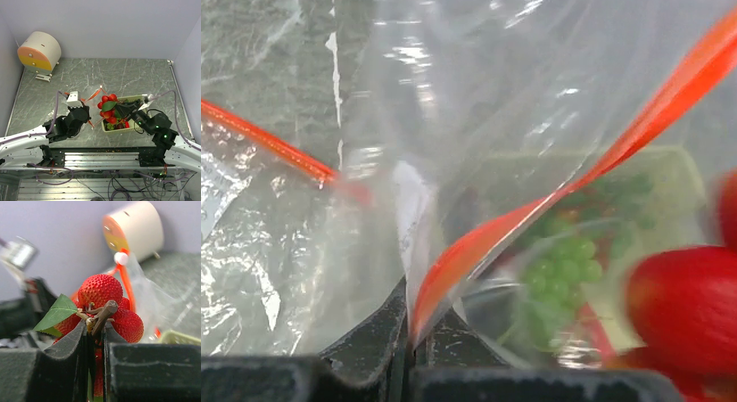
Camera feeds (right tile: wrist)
Figure out the depth difference between the point at (443,0) and the closer point at (241,8)
1: 2.2 cm 2: 3.7 cm 3: 10.6 cm 4: 6.3 cm
3: 10.6 cm
Tell me the distance from the viewpoint to the point at (440,354).
1: 8.2 cm 2: 4.1 cm 3: 5.8 cm
1: 8.2 cm
Give me the range from the camera to the point at (377,130).
1: 39.4 cm 2: 26.9 cm
1: 39.4 cm
is the point at (350,349) more distant from the lens than the point at (295,41)
1: No 2: Yes
1: No
